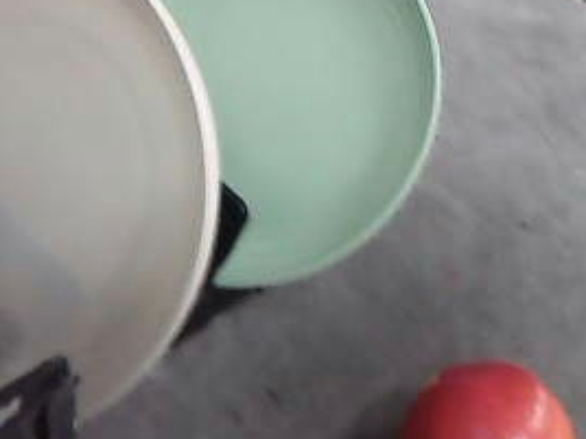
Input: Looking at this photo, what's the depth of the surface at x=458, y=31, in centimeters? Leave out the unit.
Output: 84.3
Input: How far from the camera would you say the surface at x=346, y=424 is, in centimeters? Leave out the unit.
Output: 50.9
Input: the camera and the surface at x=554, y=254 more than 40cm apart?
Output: yes
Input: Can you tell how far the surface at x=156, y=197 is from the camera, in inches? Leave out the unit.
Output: 15.5
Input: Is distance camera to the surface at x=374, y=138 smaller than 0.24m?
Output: no
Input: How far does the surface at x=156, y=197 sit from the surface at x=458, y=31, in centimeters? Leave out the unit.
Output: 51.3
